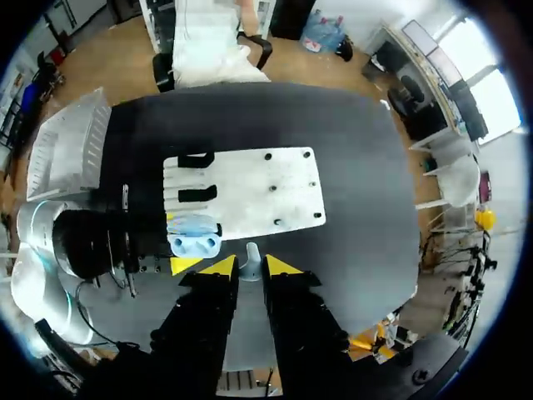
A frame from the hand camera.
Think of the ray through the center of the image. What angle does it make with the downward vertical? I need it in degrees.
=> 13
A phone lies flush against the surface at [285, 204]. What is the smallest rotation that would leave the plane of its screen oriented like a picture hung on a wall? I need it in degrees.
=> 90
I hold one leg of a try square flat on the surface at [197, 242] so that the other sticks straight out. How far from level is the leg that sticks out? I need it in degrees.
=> 88
